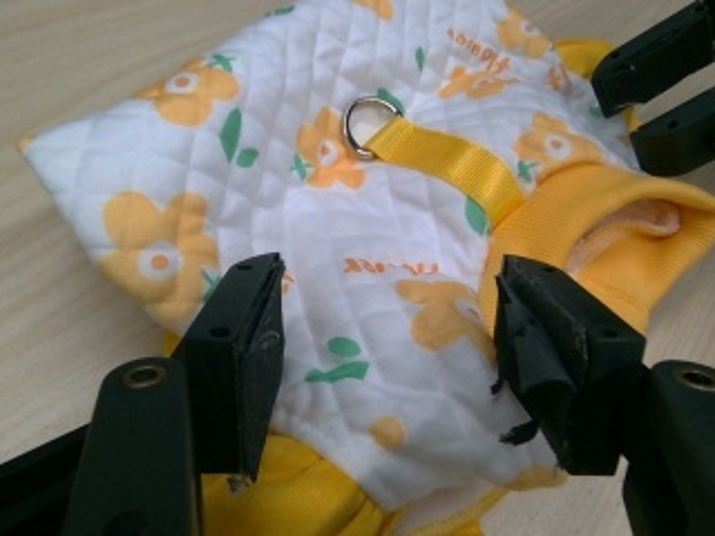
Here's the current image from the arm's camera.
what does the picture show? A white quilted garment with orange flowers, yellow trim and a metal ring on a strap lies on a light wood-look surface, with black gripper fingers around it.
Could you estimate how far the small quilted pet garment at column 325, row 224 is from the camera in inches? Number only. 4.9
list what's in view quilted floral garment, black gripper fingers, light wood-look surface
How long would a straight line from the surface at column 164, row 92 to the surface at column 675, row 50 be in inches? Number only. 6.9
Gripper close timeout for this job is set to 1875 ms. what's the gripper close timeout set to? The gripper close timeout is 1875 ms.
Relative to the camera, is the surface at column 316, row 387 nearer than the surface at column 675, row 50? Yes.
